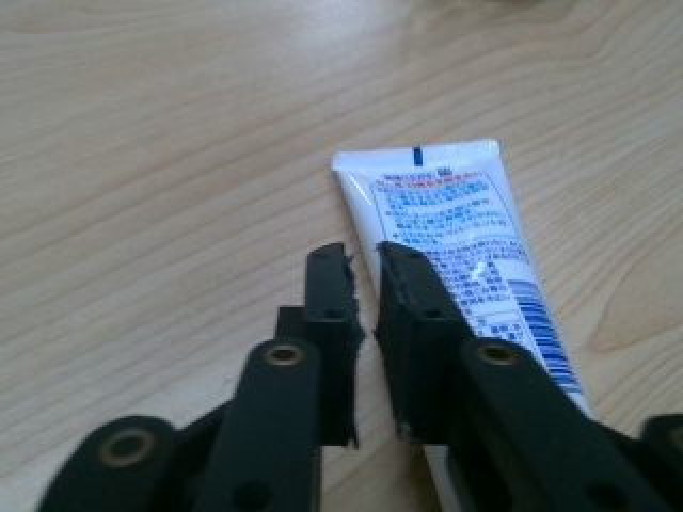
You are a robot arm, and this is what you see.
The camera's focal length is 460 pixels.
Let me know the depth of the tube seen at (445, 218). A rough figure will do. ~0.15 m.
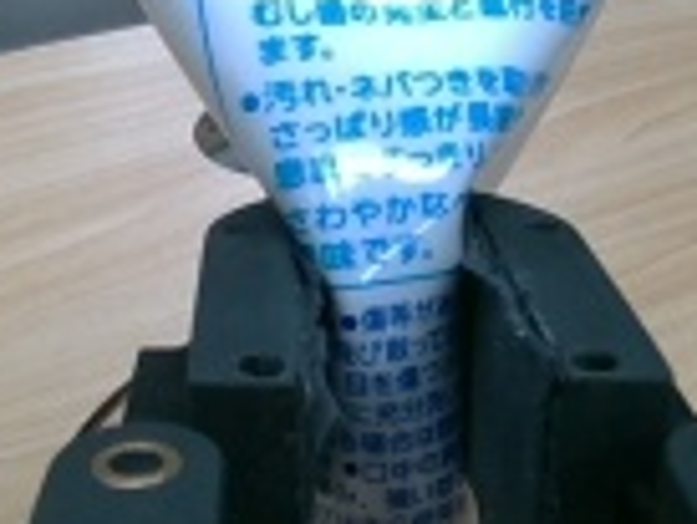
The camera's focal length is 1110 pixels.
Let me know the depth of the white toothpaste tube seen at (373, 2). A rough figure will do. ~0.10 m.
